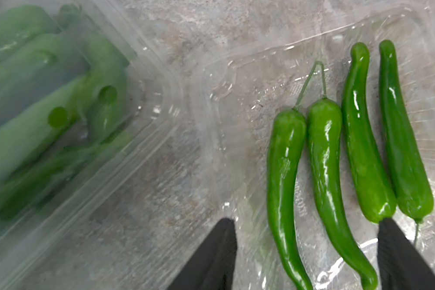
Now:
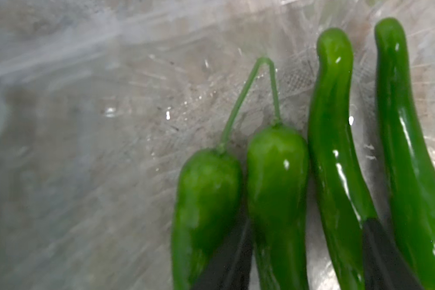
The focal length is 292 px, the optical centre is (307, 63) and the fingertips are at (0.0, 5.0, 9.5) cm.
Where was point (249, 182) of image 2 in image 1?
[311, 126]
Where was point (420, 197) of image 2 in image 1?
[401, 144]
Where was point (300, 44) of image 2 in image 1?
[332, 57]
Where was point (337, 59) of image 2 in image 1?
[361, 58]
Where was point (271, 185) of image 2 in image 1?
[324, 128]
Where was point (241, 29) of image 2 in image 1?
[298, 48]
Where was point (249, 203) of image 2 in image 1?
[307, 140]
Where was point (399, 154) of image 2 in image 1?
[391, 116]
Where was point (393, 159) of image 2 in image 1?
[388, 121]
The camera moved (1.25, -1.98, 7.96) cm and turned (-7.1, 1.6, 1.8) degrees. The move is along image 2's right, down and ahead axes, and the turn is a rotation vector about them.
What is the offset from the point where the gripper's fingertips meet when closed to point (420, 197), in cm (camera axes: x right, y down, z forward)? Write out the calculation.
In image 1: (401, 144)
Lens distortion: small
Without the rotation = (401, 144) rotated by (7.1, -1.6, -1.8) degrees = (392, 103)
Disparity in y = 103 - 197 = -94 px
Pixels from centre = 103 - 63 = 40 px
Depth = (focal length × move down - pixels from centre × move ahead) / disparity = (292 × (-1.98) - 40 × 7.96) / (-94) = (-578.16 - 318.4) / (-94) = -896.56 / (-94) = 9.5 cm
Right of the camera ≈ 3.7 cm
Down from the camera ≈ 4.1 cm
From the fingertips = (right, down, depth) - fingertips = (3.7, 4.1, 9.5) - (0.0, 5.0, 9.5) = (3.7, -0.9, 0.0) cm
Would closing now pinch that exact spot? maybe
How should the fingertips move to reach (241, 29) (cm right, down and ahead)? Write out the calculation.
In image 1: (298, 48)
Lens distortion: small
Without the rotation = (298, 48) rotated by (7.1, -1.6, -1.8) degrees = (289, 12)
Disparity in x = 289 - 241 = 48 px
Pixels from centre = 289 - 307 = -18 px
Depth = (focal length × move right - pixels from centre × move ahead) / disparity = (292 × 1.25 - (-18) × 7.96) / 48 = (365 - (-143.28)) / 48 = 508.28 / 48 = 10.6 cm
Right of the camera = (x - centre x) × depth / focal length = (241 - 307) × 10.6 / 292 = -2.4 cm
Down from the camera = (y - centre y) × depth / focal length = (29 - 63) × 10.6 / 292 = -1.2 cm
From the fingertips = (right, down, depth) - fingertips = (-2.4, -1.2, 10.6) - (0.0, 5.0, 9.5) = (-2.4, -6.2, 1.1) cm
Would closing now pinch that exact spot? no
